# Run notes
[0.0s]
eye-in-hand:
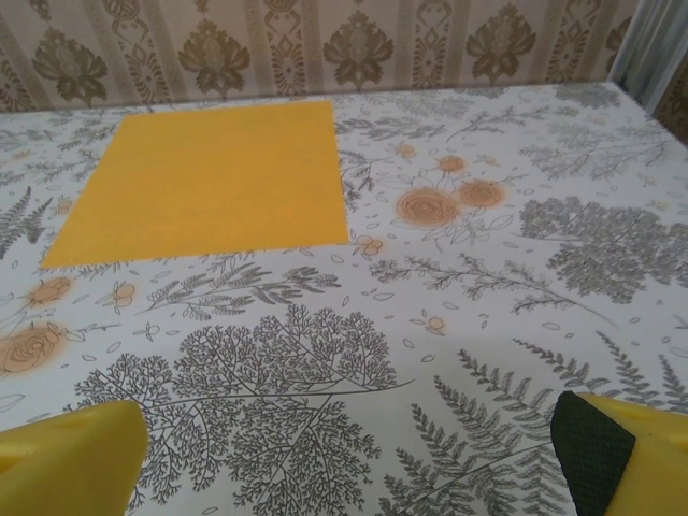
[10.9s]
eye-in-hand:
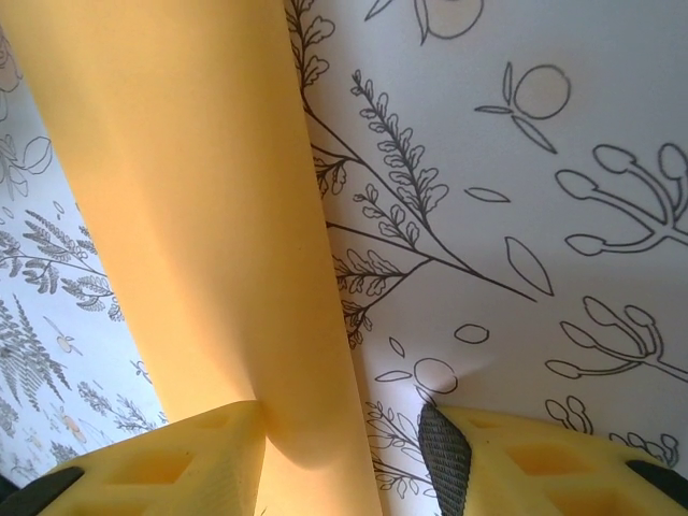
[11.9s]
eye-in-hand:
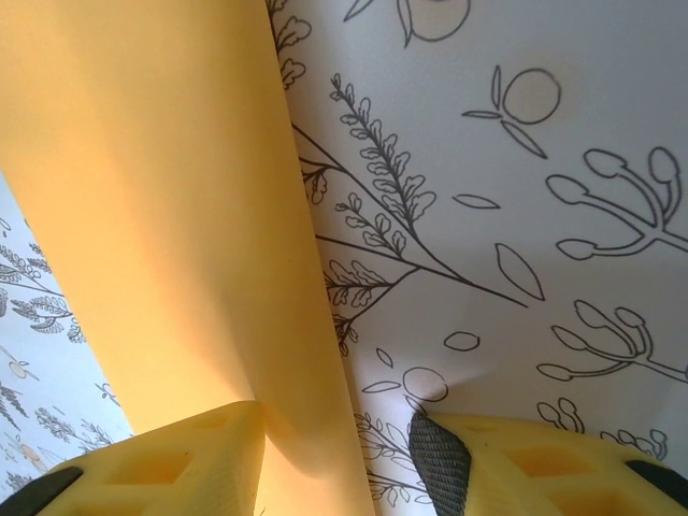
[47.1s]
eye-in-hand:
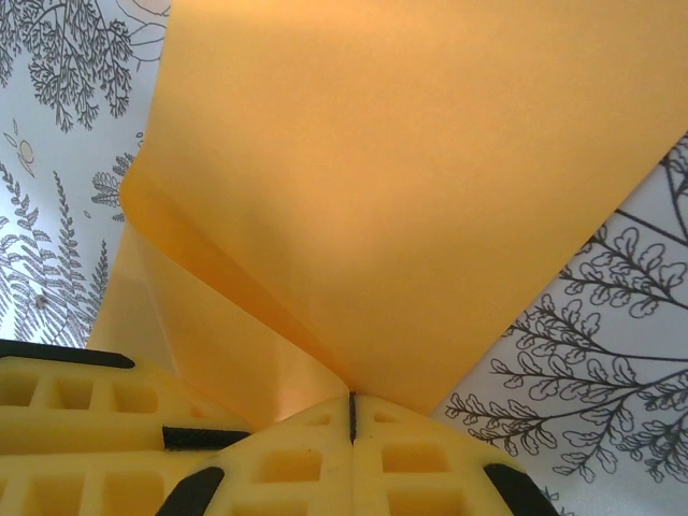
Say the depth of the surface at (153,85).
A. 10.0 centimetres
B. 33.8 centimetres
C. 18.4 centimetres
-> A
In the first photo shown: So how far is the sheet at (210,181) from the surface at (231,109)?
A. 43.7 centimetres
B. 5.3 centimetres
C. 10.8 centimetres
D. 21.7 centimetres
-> C
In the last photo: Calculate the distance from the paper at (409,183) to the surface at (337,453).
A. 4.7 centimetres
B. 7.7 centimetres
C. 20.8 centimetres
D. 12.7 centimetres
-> A
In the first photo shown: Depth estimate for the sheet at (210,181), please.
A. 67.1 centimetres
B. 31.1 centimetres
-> B
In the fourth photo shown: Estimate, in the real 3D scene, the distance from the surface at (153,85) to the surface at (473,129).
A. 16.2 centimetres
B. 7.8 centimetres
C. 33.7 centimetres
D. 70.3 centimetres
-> B
